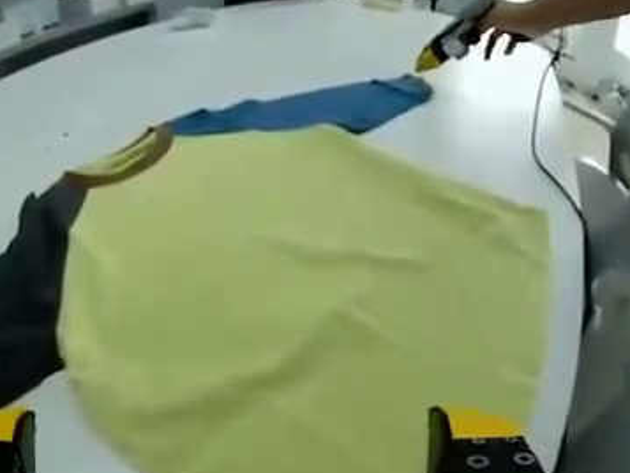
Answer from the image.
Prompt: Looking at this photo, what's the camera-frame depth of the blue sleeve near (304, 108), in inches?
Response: 18.1 in from the camera.

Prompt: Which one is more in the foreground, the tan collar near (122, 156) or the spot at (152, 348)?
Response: The spot at (152, 348) sits closer.

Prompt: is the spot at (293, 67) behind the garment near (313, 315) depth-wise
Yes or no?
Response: Yes.

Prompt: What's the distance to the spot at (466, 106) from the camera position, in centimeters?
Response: Estimated at 54.9 cm.

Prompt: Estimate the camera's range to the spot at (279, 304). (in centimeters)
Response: About 23.2 cm from the camera.

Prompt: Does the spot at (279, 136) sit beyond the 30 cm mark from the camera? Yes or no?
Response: Yes.

